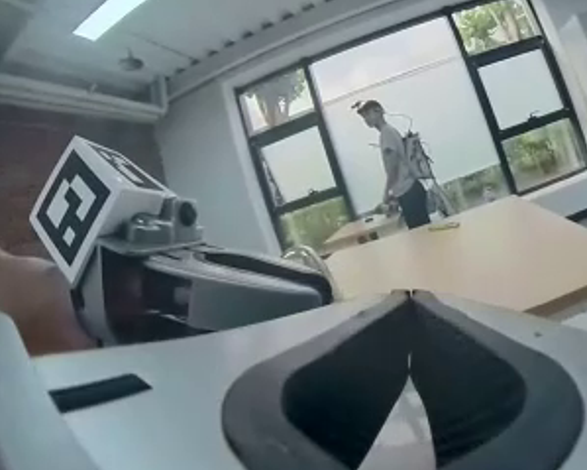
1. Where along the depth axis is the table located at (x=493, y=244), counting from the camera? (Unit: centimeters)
~77.8 cm
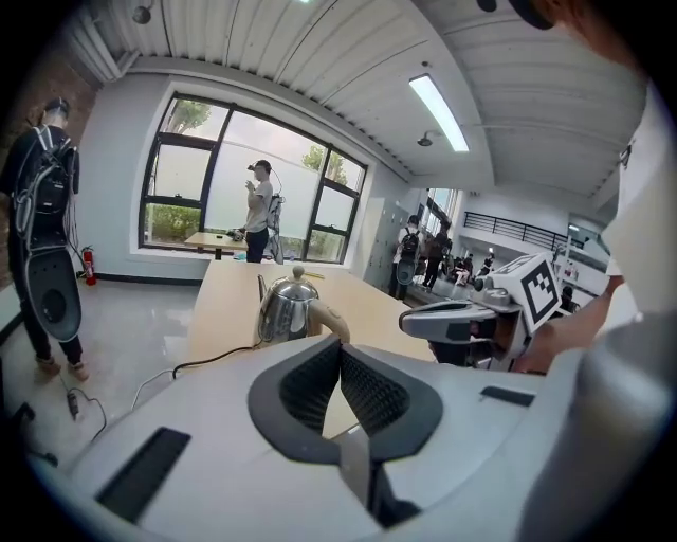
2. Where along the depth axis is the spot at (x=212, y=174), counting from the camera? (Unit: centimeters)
~160.2 cm
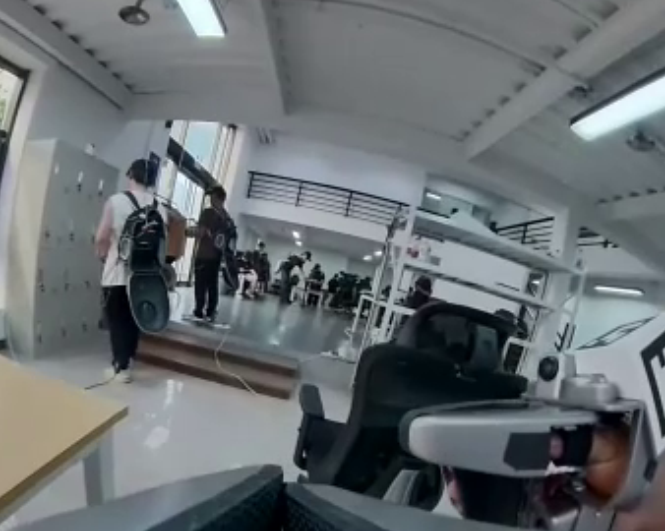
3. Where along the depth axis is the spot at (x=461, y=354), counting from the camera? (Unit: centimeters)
~71.3 cm
